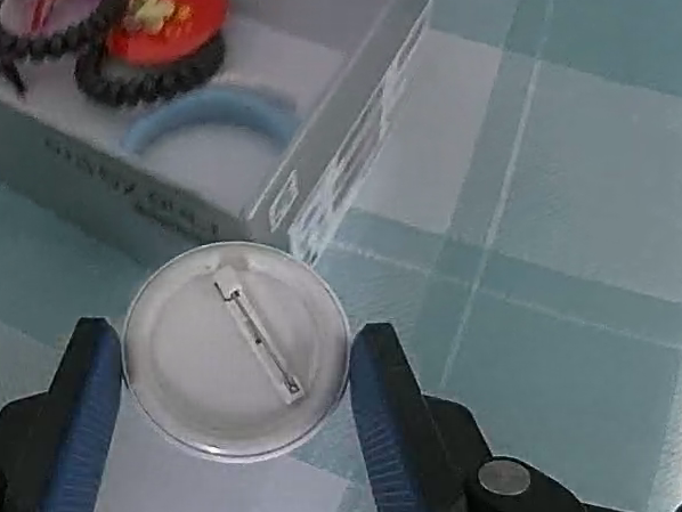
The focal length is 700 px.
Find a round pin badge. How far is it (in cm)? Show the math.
Pixel: (234, 354)
Edges: (222, 461), (248, 243)
Apparent size = √((248 - 222)² + (461 - 243)²) = 220 px
Actual size ≈ 4.0 cm
Depth = focal length · actual size / apparent size = 700 · 4.0 / 220 = 12.7 cm
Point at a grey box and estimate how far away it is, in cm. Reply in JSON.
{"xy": [106, 183], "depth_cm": 15.6}
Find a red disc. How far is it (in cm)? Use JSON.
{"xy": [169, 11], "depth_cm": 22.2}
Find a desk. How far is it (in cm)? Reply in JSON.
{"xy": [494, 348], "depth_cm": 16.8}
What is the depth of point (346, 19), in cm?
21.4
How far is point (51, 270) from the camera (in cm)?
19.8
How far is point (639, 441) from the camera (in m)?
0.146
